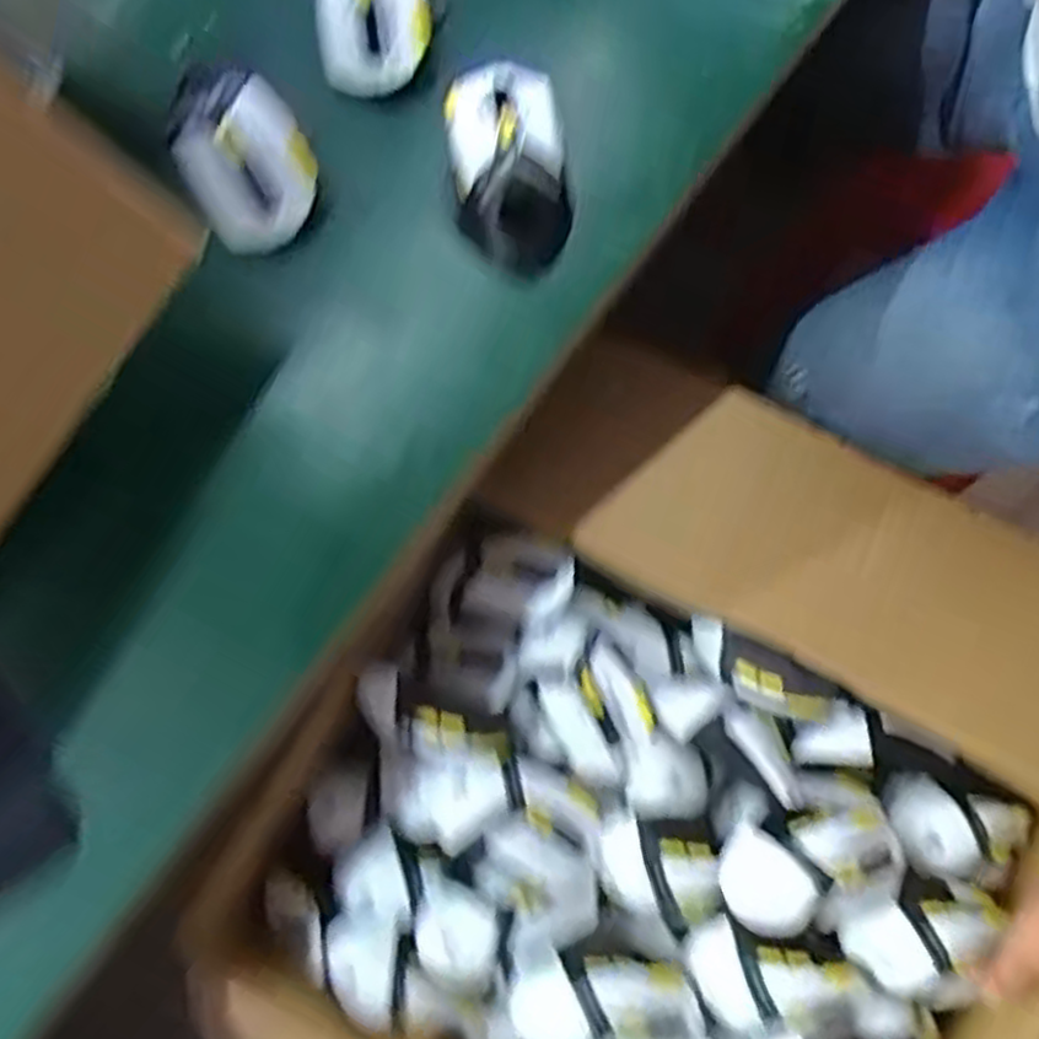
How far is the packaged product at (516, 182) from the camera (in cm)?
54.5
